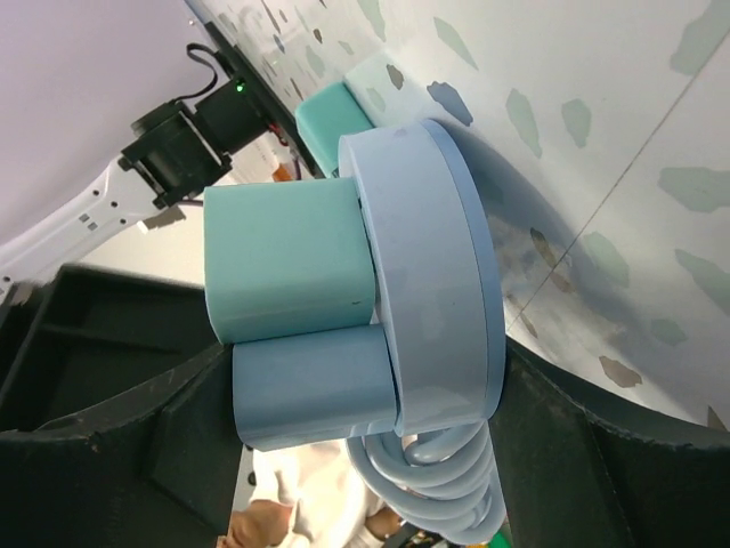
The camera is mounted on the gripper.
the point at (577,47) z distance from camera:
0.069 metres
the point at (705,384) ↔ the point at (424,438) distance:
0.088 metres
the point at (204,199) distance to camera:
0.117 metres
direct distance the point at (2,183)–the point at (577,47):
0.855 metres
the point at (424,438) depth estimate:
0.157 metres
